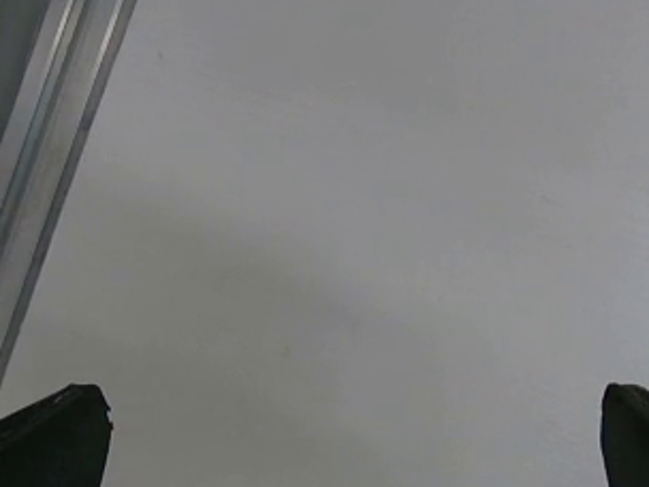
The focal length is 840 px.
the aluminium rail at (x=43, y=131) observed depth = 14.4 inches.
viewer distance to the spot at pixel (x=413, y=152) = 11.8 inches.
sensor-to-spot at pixel (x=425, y=35) distance = 11.8 inches.
the aluminium rail at (x=43, y=131) to the spot at pixel (x=357, y=129) straight line = 5.6 inches.
distance from camera to the spot at pixel (x=460, y=421) = 11.5 inches.
the spot at pixel (x=581, y=163) depth from viewpoint = 11.3 inches.
estimated depth of the spot at pixel (x=357, y=129) = 12.0 inches.
